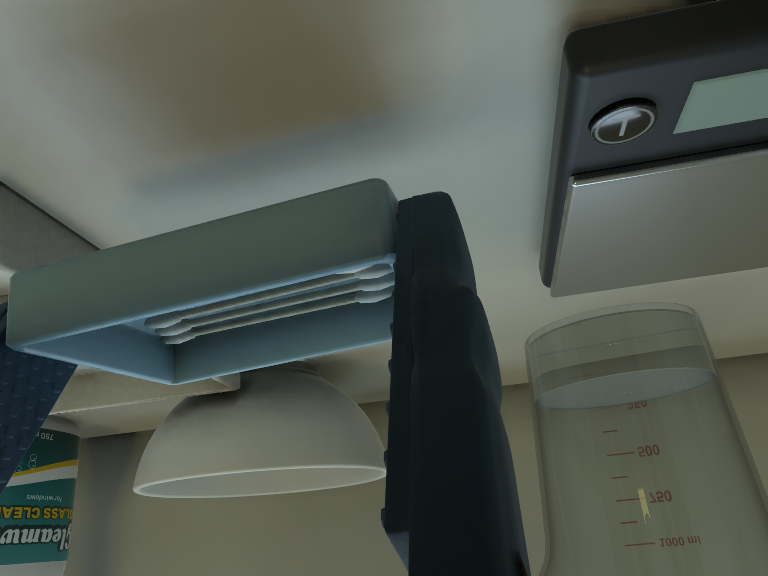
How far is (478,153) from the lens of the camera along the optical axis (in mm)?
188

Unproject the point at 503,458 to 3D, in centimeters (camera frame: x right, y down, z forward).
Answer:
(1.5, 2.2, 7.9)

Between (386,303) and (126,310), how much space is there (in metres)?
0.08

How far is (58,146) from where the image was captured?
0.550 feet

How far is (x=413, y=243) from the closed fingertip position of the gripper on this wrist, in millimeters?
22

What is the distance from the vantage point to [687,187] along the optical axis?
0.18m

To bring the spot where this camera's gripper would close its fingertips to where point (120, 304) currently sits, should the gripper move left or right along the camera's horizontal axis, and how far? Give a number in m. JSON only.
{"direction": "left", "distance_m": 0.062}

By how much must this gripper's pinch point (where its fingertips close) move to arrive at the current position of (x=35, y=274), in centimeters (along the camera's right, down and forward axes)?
(-8.4, 0.7, 0.4)

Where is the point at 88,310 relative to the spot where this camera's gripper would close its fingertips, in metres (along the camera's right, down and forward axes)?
(-0.069, 0.015, -0.003)

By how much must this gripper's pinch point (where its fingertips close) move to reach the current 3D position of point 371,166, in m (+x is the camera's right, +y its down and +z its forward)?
(-0.009, -0.027, 0.053)

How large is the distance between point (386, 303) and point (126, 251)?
0.248ft

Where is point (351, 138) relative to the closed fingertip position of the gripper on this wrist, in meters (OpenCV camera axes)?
(-0.015, -0.032, 0.039)

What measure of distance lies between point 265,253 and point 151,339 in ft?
0.27

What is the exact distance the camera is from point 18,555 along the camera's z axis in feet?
1.31

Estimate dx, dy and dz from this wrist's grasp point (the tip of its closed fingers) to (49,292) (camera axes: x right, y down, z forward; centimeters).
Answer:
(-8.0, 1.1, 0.1)

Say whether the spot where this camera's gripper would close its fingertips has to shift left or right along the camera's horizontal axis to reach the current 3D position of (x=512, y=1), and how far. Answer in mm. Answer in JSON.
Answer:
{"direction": "right", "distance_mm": 22}

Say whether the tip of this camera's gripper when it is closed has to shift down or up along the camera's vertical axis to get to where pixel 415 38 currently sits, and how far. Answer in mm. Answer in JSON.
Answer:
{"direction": "up", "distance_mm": 47}

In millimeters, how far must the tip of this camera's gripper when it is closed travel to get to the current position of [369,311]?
52

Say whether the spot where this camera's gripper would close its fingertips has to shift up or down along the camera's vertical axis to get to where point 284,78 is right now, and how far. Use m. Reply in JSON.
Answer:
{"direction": "up", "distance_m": 0.041}

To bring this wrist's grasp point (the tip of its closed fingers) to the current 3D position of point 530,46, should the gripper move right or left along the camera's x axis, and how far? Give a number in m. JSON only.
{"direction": "right", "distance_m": 0.030}
